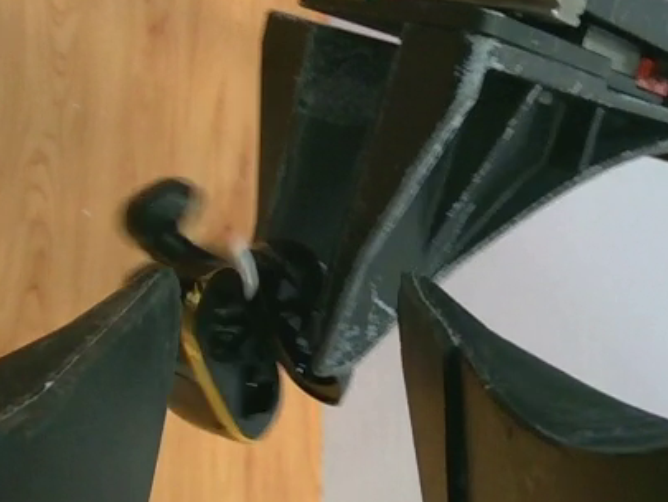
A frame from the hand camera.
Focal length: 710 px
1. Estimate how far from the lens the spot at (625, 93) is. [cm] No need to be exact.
17 cm
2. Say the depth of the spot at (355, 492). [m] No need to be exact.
0.66 m
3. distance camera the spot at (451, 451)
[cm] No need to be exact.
12 cm
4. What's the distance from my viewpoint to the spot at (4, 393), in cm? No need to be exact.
8 cm
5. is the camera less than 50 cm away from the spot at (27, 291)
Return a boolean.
True
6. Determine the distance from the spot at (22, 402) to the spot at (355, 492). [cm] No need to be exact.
61 cm
